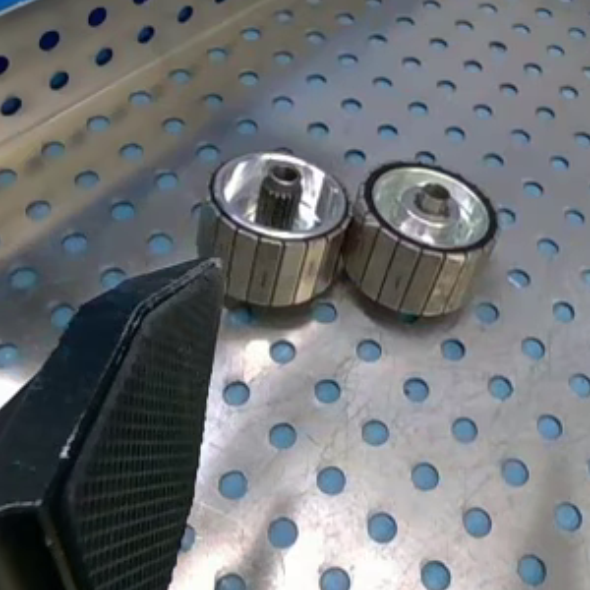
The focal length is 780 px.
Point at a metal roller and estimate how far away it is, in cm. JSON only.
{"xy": [421, 238], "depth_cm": 18.2}
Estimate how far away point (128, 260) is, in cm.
19.5
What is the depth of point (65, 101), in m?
0.22
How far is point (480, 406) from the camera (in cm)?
18.5
